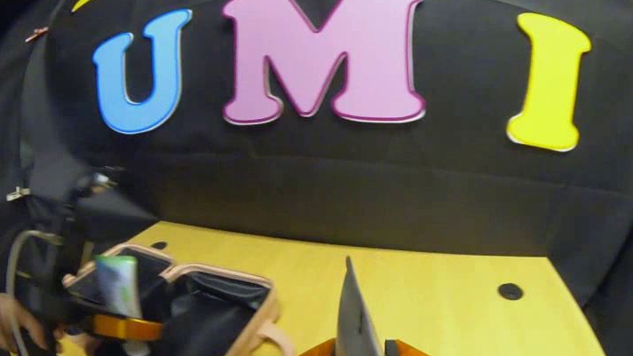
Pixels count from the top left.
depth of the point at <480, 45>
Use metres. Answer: 0.383 m
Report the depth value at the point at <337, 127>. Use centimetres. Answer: 49.9 cm
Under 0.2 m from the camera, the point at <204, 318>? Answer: no
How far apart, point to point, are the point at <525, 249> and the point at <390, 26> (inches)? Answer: 23.9 in
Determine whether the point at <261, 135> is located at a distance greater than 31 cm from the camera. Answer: yes
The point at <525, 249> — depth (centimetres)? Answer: 50.8 cm
